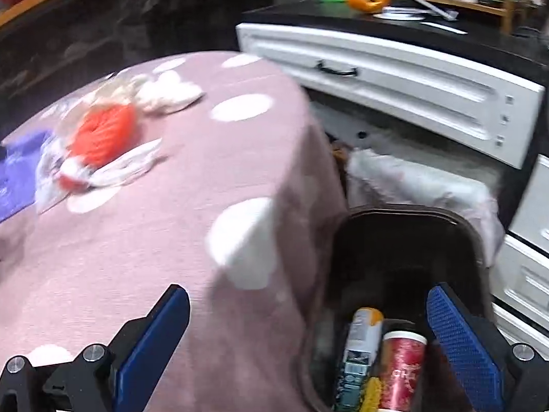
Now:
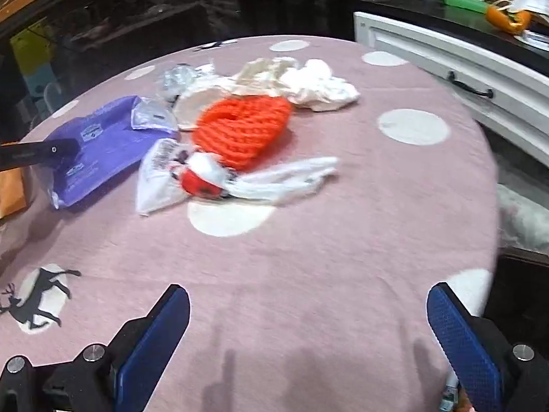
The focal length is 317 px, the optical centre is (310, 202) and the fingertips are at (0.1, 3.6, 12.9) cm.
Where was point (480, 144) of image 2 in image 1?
[296, 108]
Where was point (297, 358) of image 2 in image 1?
[115, 278]
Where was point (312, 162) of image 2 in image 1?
[143, 147]
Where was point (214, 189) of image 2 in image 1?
[81, 183]
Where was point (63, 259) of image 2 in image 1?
out of view
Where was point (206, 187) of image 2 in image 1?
[76, 183]
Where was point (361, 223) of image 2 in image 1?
[174, 184]
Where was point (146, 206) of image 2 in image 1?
[43, 207]
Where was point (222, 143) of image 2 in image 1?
[86, 149]
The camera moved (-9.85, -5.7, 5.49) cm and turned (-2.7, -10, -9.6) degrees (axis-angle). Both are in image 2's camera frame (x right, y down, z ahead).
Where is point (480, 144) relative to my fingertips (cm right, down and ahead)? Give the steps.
Same point in image 1: (296, 108)
Lens distortion: too large to triangulate
Depth by eye ≈ 26.2 cm
Right of the camera ≈ 15.9 cm
Down from the camera ≈ -5.4 cm
From the fingertips = (right, down, depth) - fingertips = (15.9, -5.4, 26.2) - (0.1, 3.6, 12.9) = (15.8, -9.0, 13.3) cm
Would closing now pinch that exact spot? no
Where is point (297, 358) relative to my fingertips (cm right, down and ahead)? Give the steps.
Same point in image 1: (115, 278)
Lens distortion: large, but it mostly cancels out here
Corrected for the turn = (115, 278) rotated by (2.7, 10, 9.6) degrees = (178, 231)
Parallax in y = 231 - 358 = -127 px
Pixels from centre = 231 - 202 = 29 px
Depth = (focal length * move down - pixels from centre * move ahead) / parallax = (317 * (-5.7) - 29 * 5.49) / (-127) = (-1806.9 - 159.21) / (-127) = -1966.11 / (-127) = 15.5 cm
Right of the camera ≈ -0.7 cm
Down from the camera ≈ 8.3 cm
From the fingertips = (right, down, depth) - fingertips = (-0.7, 8.3, 15.5) - (0.1, 3.6, 12.9) = (-0.8, 4.7, 2.6) cm
Would closing now pinch that exact spot? no
